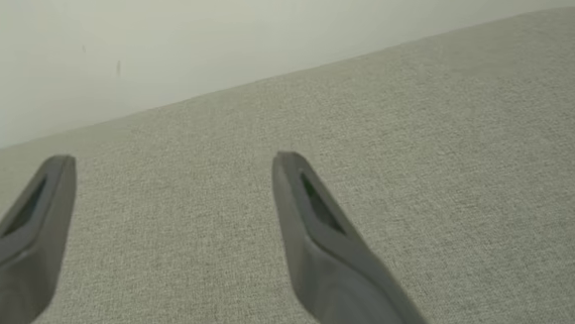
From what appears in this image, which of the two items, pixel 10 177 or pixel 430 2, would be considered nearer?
pixel 10 177

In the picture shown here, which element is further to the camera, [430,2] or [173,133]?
[430,2]

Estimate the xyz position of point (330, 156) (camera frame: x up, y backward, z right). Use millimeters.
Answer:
(4, -335, 27)

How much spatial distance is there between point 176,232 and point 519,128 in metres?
0.219

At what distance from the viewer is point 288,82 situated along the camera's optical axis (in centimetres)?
45.7

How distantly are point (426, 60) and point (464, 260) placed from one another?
232 mm

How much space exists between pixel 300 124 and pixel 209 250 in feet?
0.450

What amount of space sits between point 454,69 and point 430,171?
14.2 cm

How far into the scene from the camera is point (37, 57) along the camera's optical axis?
576 millimetres

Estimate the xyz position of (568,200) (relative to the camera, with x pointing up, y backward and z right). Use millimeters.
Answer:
(-19, -277, 140)

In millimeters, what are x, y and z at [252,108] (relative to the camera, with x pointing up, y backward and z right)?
(46, -420, -29)

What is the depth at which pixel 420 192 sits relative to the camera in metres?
0.295

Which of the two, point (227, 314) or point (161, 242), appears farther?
point (161, 242)

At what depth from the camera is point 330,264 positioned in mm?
85

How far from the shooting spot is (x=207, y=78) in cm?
62.6

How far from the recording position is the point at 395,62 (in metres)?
0.450

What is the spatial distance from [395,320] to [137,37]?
0.576 meters

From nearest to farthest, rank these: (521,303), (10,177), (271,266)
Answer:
(521,303) → (271,266) → (10,177)

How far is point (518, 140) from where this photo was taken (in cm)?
32.2

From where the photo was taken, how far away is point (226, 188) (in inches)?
12.72

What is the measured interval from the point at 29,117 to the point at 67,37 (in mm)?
127

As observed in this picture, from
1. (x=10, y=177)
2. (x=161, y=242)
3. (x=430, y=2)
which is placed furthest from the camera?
(x=430, y=2)

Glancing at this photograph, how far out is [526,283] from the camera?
0.789ft
